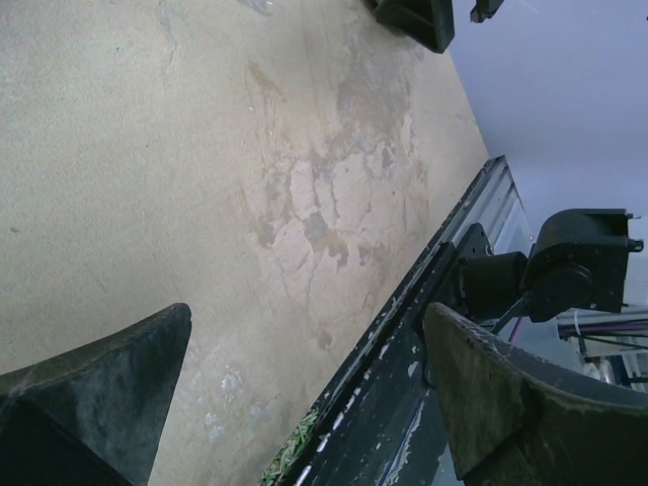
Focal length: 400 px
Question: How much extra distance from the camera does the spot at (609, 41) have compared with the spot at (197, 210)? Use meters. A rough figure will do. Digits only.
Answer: 0.27

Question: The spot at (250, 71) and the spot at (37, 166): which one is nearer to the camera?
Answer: spot at (37, 166)

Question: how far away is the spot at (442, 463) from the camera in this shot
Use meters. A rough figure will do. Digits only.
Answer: 0.33

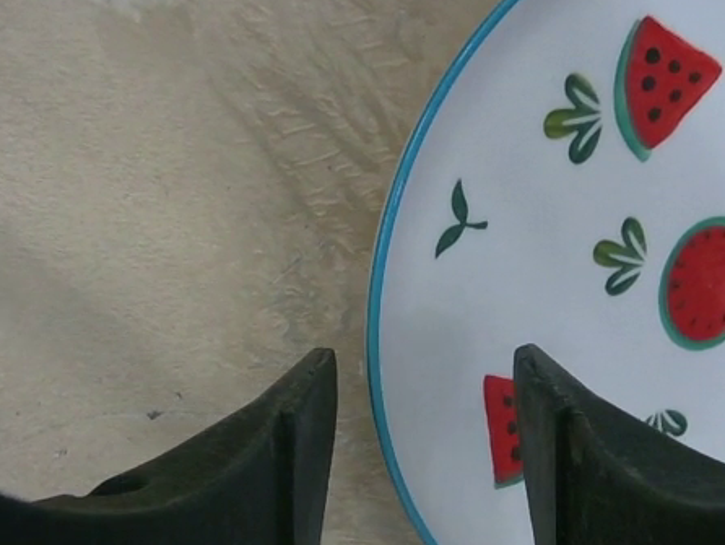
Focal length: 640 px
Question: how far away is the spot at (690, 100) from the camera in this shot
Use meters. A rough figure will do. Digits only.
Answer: 0.17

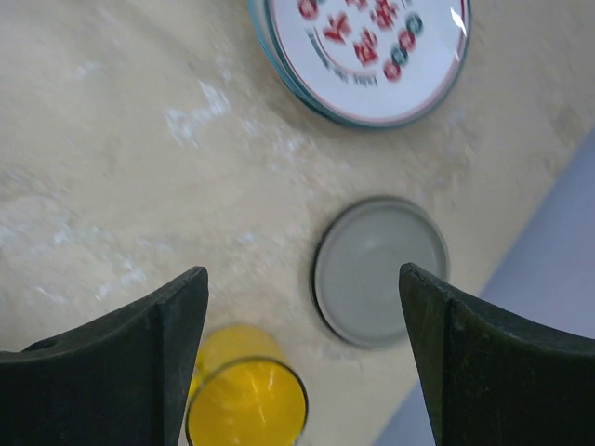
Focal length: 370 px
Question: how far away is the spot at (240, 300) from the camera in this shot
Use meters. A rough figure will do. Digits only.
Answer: 0.34

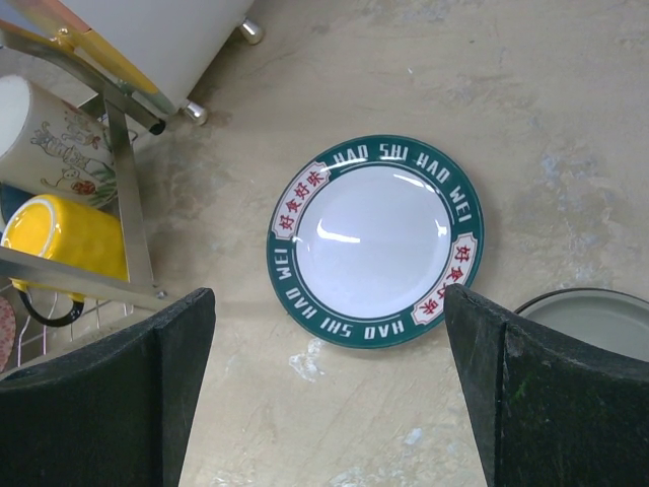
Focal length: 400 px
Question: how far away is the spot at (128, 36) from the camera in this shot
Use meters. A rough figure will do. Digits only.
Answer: 0.35

